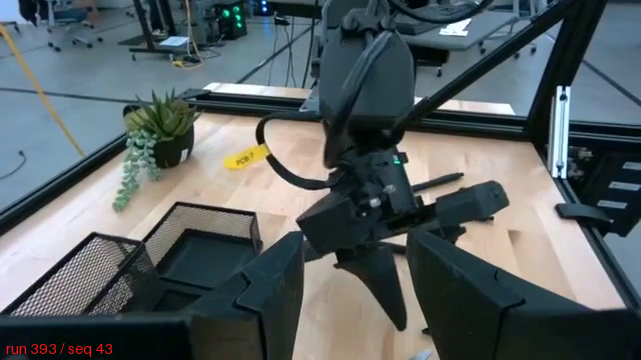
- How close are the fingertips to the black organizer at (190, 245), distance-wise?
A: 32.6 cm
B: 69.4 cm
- A: 32.6 cm
